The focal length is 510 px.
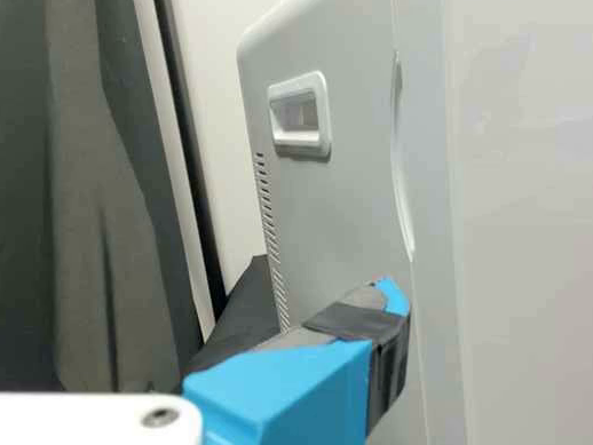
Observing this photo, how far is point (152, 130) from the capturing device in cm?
116.1

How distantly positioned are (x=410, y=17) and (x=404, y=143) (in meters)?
0.049

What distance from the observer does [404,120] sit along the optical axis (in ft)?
0.702

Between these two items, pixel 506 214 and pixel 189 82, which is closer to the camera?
pixel 506 214

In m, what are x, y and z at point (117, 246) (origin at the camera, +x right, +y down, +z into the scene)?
(-0.399, 0.054, 1.161)

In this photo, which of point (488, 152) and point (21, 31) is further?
point (21, 31)

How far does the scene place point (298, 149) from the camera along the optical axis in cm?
35.9

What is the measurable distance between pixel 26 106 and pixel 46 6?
0.647 ft

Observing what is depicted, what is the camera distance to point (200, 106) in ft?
4.070

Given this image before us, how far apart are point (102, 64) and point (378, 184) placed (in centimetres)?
101.6

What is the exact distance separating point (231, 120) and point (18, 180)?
0.469 m

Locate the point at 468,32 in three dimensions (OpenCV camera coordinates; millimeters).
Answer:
(61, -67, 182)

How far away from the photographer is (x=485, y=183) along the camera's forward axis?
0.194m

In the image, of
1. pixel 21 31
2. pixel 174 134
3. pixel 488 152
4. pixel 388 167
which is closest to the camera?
pixel 488 152

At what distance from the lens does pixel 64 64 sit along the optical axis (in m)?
1.062

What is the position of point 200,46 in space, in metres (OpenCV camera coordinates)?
(-0.219, -0.405, 1.207)

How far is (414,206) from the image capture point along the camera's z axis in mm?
219

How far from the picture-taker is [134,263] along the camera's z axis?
3.869ft

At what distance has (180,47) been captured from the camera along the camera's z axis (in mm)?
1210

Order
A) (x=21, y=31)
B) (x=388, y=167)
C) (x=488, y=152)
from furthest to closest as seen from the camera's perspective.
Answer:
(x=21, y=31) → (x=388, y=167) → (x=488, y=152)

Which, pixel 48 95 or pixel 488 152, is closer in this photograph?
pixel 488 152

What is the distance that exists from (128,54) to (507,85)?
1.061 m

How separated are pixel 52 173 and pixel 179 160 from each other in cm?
28.1
